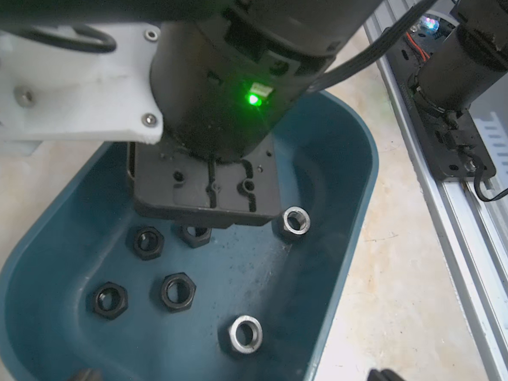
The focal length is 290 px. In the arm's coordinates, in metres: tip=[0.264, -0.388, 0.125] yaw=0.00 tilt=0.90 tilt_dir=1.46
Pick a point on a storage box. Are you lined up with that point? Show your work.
Storage box: at (160, 369)
Spot straight below the gripper: (203, 365)
Gap right in the picture ~ -0.028 m
Gap up in the picture ~ -0.002 m
Picture right, in the arm's axes = (cos(yaw), sin(yaw)) = (cos(0.00), sin(0.00)) = (1.000, 0.000)
Picture up, in the arm's axes = (-sin(yaw), cos(yaw)) = (0.000, 1.000)
Move = gap right * picture right + gap up * picture up = -0.028 * (1.000, 0.000) + (-0.002) * (0.000, 1.000) = (-0.028, -0.002) m
Goal = tip + move = (0.264, -0.388) + (-0.028, -0.002) = (0.236, -0.390) m
Length of the move = sqrt((-0.028)**2 + (-0.002)**2) = 0.028 m
Lined up (within 0.02 m)? 0.028 >= 0.02, so no
